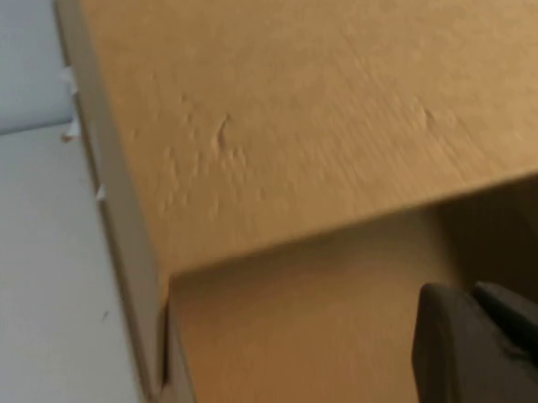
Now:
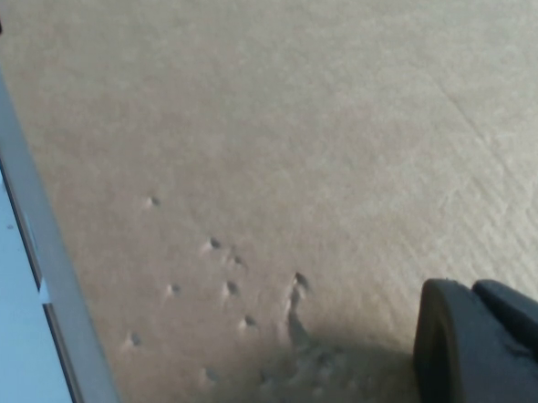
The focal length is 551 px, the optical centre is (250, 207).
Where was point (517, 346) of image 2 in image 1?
on the gripper
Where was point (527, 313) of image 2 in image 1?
on the gripper
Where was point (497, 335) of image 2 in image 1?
on the gripper
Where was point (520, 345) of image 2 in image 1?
on the gripper
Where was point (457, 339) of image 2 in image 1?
on the gripper
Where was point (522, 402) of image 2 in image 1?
on the gripper
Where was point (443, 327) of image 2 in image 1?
on the gripper
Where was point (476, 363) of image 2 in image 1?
on the gripper
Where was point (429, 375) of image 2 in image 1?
on the gripper
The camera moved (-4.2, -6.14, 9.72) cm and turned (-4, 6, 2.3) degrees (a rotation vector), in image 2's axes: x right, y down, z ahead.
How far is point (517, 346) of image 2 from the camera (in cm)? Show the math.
Match in image 1: it moves with the camera, so can't triangulate
Estimated depth ≈ 9.1 cm
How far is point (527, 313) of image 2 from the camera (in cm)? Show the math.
Match in image 1: it moves with the camera, so can't triangulate
Estimated depth ≈ 9.9 cm
